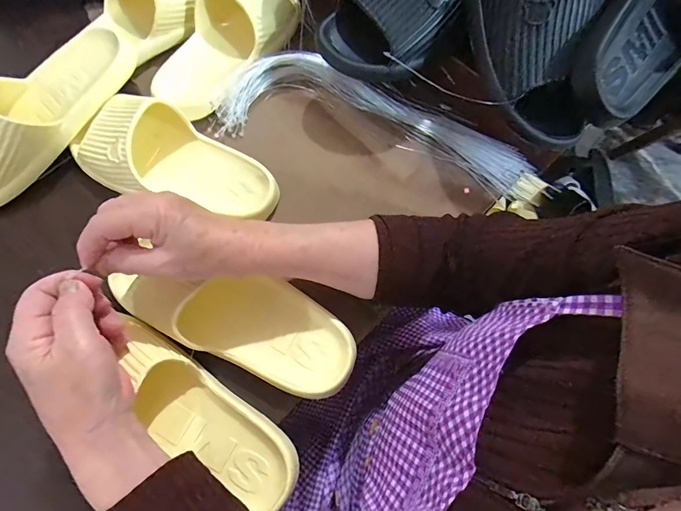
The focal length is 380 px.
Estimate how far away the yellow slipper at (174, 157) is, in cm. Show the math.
Edges: (70, 143), (279, 187)
Actual size across the line of sight ≈ 22.8 cm
Apparent size = √((279 − 70)² + (187 − 143)²) = 214 px
Depth = focal length × actual size / apparent size = 380 × 22.8 / 214 = 40.5 cm
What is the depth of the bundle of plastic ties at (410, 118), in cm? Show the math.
Edges: (216, 114), (549, 186)
Actual size across the line of sight ≈ 40.9 cm
Apparent size = √((549 − 216)² + (186 − 114)²) = 341 px
Depth = focal length × actual size / apparent size = 380 × 40.9 / 341 = 45.6 cm
